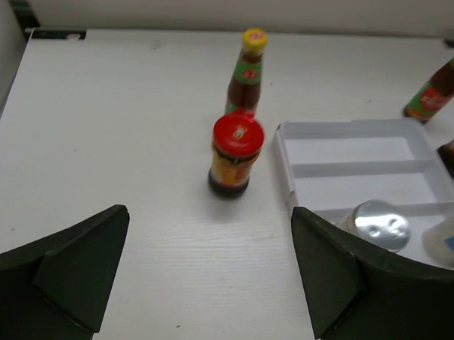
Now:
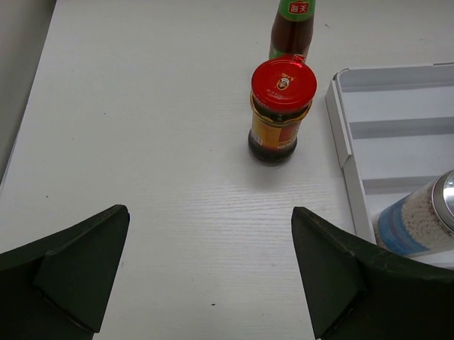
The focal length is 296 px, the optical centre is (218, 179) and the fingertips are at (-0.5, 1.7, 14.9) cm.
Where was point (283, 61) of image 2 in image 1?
[238, 116]
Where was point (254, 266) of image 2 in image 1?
[214, 289]
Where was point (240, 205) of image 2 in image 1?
[201, 235]
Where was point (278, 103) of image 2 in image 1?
[235, 150]
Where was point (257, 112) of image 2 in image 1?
[217, 156]
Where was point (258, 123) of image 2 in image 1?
[217, 165]
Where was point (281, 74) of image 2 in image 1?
[237, 126]
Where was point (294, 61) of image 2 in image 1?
[247, 116]
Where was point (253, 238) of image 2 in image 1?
[212, 264]
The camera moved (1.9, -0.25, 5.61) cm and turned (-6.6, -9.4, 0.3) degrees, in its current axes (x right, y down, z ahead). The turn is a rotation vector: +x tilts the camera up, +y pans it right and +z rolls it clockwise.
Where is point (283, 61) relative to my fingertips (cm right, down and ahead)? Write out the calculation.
Same point in image 1: (238, 116)
Lens distortion: small
With the camera's turn undone = (238, 116) rotated by (6.6, 9.4, -0.3) degrees = (289, 77)
Shift in y = 77 - 61 = 16 px
Pixels from centre = 77 - 179 = -102 px
Depth = (focal length × move down - pixels from centre × move ahead) / shift = (296 × (-0.25) - (-102) × 5.61) / 16 = (-74 - (-572.22)) / 16 = 498.22 / 16 = 31.1 cm
Right of the camera = (x - centre x) × depth / focal length = (283 - 218) × 31.1 / 296 = 6.8 cm
Down from the camera = (y - centre y) × depth / focal length = (61 - 179) × 31.1 / 296 = -12.4 cm
From the fingertips = (right, down, depth) - fingertips = (6.8, -12.4, 31.1) - (-0.5, 1.7, 14.9) = (7.3, -14.1, 16.2) cm
Between the fingers? no
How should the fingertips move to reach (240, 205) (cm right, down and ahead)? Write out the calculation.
Same point in image 1: (201, 235)
Lens distortion: small
With the camera's turn undone = (201, 235) rotated by (6.6, 9.4, -0.3) degrees = (250, 200)
Shift in x = 250 - 240 = 10 px
Pixels from centre = 250 - 218 = 32 px
Depth = (focal length × move right - pixels from centre × move ahead) / shift = (296 × 1.9 - 32 × 5.61) / 10 = (562.4 - 179.52) / 10 = 382.88 / 10 = 38.3 cm
Right of the camera = (x - centre x) × depth / focal length = (240 - 218) × 38.3 / 296 = 2.8 cm
Down from the camera = (y - centre y) × depth / focal length = (205 - 179) × 38.3 / 296 = 3.4 cm
From the fingertips = (right, down, depth) - fingertips = (2.8, 3.4, 38.3) - (-0.5, 1.7, 14.9) = (3.3, 1.7, 23.4) cm
Between the fingers? no
